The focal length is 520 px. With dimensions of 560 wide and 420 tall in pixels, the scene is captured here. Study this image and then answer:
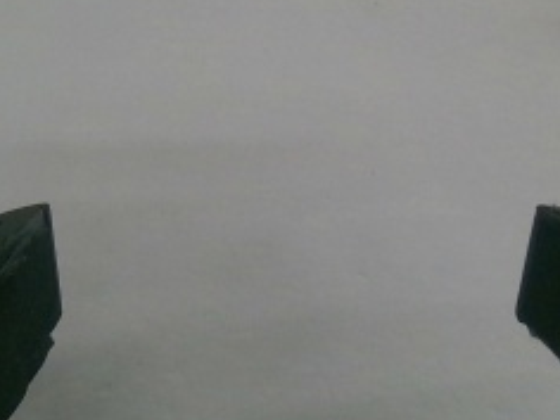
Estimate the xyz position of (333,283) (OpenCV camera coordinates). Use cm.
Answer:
(1.4, 1.9, 13.6)

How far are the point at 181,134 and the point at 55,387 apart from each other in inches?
3.22

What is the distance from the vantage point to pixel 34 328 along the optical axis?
0.079 meters

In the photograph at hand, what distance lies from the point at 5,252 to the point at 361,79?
0.150m

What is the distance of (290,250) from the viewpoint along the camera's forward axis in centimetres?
13.9

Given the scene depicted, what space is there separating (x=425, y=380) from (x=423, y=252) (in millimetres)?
38

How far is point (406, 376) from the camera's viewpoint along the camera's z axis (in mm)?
126

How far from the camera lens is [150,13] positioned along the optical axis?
18.9 cm

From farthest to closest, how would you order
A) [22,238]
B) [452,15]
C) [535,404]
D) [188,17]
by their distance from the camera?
1. [452,15]
2. [188,17]
3. [535,404]
4. [22,238]

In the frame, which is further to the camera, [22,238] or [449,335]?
[449,335]

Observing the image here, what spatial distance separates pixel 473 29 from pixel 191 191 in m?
0.157

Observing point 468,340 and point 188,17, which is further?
point 188,17

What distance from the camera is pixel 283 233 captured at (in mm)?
142

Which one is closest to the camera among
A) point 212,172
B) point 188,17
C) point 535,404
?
point 535,404

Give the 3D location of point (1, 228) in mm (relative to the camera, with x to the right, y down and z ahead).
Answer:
(-44, 3, 77)

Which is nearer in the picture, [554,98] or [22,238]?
[22,238]

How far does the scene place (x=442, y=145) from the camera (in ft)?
0.590

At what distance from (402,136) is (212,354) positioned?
101 mm

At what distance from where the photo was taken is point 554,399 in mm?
131

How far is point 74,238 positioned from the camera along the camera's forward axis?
0.126m

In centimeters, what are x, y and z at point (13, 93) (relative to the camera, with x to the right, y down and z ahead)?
(-8.2, -3.6, 15.0)

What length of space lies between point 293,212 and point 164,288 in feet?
0.143

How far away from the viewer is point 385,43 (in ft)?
0.687
